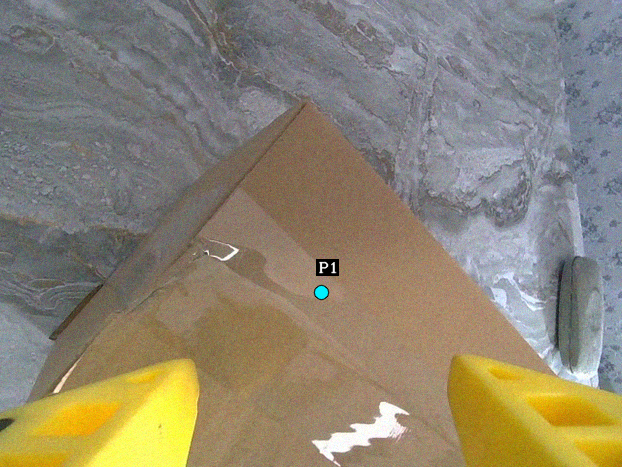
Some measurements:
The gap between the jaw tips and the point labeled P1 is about four centimetres.
